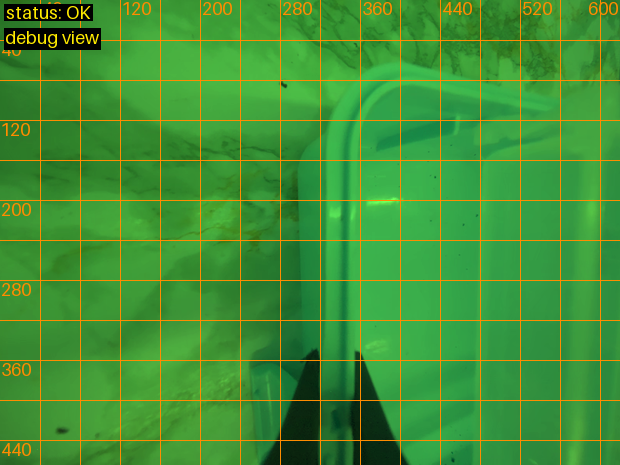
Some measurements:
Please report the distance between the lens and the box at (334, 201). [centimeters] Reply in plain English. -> About 7.0 cm from the camera.
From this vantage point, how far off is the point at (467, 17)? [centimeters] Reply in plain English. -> 17.1 cm or so.
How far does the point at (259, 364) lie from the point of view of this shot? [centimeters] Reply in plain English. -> Around 13.4 cm.
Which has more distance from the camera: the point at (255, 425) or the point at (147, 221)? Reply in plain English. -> The point at (255, 425) is more distant.
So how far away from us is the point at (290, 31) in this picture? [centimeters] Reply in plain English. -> That's 12.0 cm.
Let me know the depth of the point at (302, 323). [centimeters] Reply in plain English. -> Close to 13.9 cm.
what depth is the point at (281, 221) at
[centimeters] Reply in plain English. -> The depth is 13.0 cm.
